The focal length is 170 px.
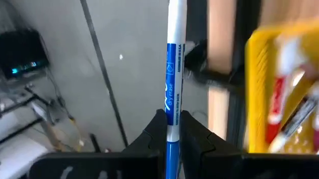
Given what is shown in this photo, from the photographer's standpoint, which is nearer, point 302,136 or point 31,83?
point 302,136

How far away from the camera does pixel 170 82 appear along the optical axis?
3.66 inches

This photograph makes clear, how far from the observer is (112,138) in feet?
7.259

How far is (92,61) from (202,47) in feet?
5.466

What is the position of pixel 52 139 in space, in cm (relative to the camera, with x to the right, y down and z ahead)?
(-216.9, 101.0, 330.6)

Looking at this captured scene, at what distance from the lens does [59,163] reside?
0.034 metres

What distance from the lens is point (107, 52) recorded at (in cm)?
149.7

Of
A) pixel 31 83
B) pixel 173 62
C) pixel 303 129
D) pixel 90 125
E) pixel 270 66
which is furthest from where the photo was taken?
pixel 31 83

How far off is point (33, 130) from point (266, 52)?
3.965m

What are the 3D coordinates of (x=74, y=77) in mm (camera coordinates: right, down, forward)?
(-1032, -148, 1992)

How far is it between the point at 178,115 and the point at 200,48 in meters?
0.109

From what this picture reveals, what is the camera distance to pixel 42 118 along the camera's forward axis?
9.432ft

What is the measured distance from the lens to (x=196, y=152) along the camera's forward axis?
66mm

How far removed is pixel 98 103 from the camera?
6.479 ft

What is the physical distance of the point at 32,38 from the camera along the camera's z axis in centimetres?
194.0

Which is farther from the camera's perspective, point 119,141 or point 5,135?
point 5,135

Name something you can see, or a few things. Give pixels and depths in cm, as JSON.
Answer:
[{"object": "yellow basket", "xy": [281, 85], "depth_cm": 12.8}, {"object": "blue marker", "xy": [173, 89], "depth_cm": 9.3}]

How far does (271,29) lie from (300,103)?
0.253ft
